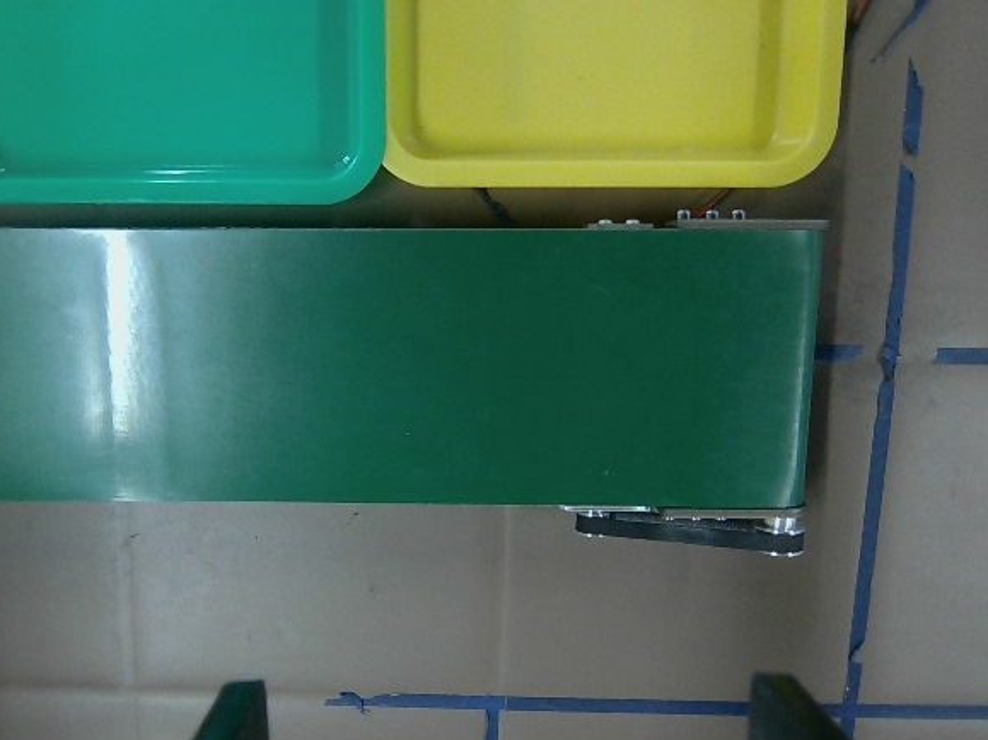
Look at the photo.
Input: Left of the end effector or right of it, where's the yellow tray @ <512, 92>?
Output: Pretty sure it's right.
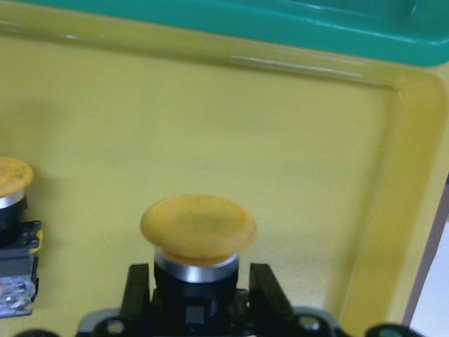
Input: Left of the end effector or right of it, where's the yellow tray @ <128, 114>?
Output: Pretty sure it's left.
